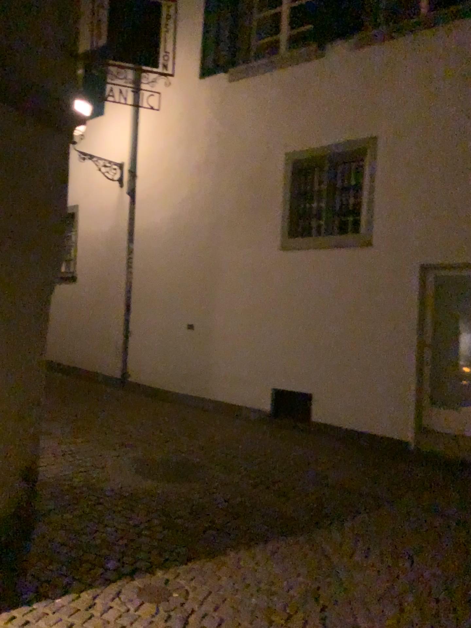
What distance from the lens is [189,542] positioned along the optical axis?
3576mm

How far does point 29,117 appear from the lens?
333 centimetres

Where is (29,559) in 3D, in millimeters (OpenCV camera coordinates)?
(-1247, 1533, 3154)

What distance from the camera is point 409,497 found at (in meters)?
4.65

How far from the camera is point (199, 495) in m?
4.44

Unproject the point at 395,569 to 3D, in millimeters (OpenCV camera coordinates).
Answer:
(1054, 1722, 3410)

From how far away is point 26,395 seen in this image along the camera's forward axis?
11.2 feet

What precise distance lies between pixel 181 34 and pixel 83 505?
3.83m

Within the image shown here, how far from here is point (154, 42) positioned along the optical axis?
3.91m

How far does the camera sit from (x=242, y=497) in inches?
176

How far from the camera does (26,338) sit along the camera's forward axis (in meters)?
3.41

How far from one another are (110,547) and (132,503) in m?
0.74

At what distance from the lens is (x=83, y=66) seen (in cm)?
382

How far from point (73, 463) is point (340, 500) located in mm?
2480

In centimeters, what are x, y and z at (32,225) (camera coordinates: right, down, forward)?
(-134, -54, 342)

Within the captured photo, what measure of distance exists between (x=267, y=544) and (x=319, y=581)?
1.70ft
